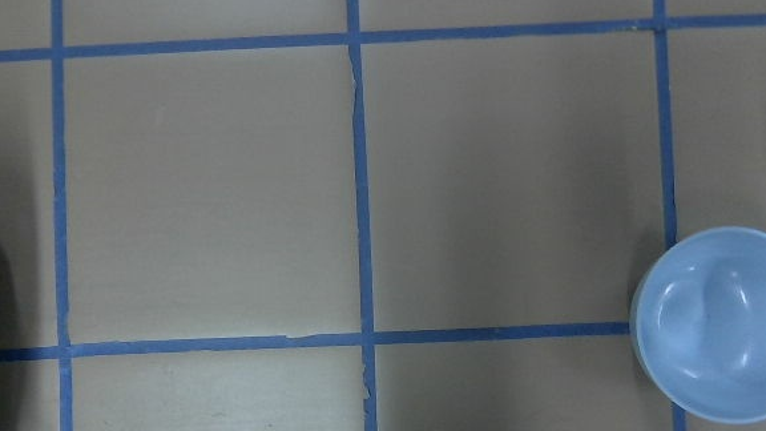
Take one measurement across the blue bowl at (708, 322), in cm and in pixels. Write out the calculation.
Physical size: about 13.3 cm
Edges: (708, 230), (708, 418)
Size in the image = 418 - 230 = 188 px
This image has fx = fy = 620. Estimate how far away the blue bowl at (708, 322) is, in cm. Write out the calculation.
Distance = focal length * physical size / size in the image = 620 * 13.3 / 188 = 43.9 cm
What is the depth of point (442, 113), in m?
0.493
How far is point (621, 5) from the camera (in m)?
0.493
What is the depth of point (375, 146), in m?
0.493
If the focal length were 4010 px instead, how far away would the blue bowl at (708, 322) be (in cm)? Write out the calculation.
Distance = focal length * physical size / size in the image = 4010 * 13.3 / 188 = 283.7 cm
